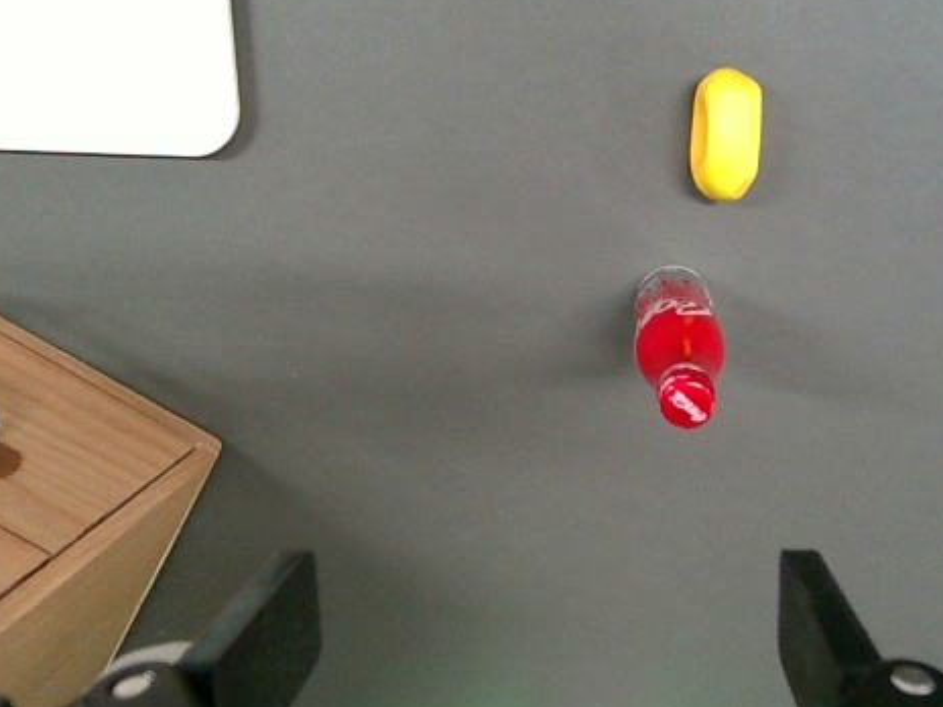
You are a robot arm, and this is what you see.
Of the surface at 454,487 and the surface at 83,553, the surface at 83,553 is higher.
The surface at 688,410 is 18.6 centimetres above the work surface.
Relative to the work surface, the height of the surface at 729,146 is 4.7 centimetres.
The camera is 54.0 centimetres above the work surface.
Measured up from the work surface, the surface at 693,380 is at 18.0 centimetres.
